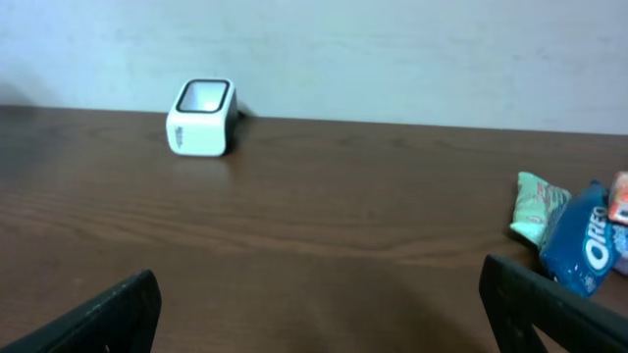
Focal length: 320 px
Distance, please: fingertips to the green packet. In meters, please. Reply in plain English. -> 0.373 m away.
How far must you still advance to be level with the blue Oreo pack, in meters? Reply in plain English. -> Close to 0.151 m.
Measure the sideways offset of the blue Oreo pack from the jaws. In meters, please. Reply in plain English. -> I'd say 0.234 m to the right.
